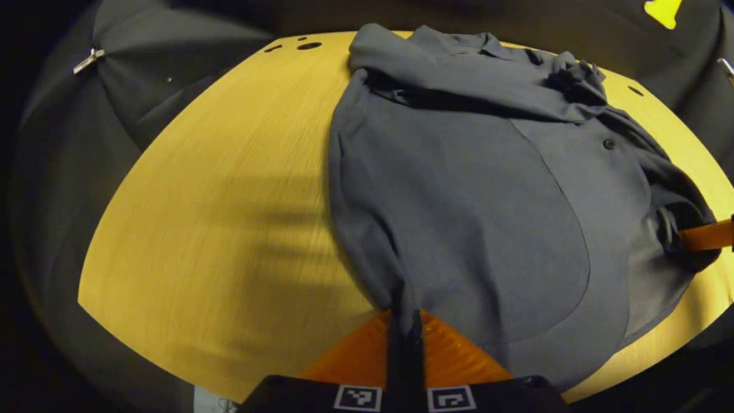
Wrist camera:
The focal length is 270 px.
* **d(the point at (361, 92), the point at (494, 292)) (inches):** 10.4
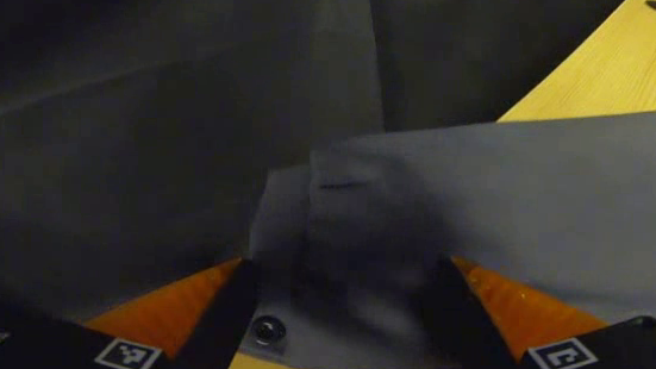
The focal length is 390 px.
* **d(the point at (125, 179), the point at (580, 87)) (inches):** 23.4
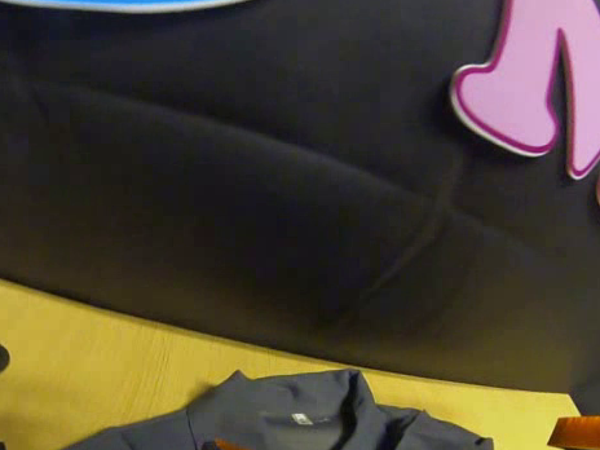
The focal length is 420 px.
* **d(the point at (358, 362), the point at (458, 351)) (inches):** 4.9
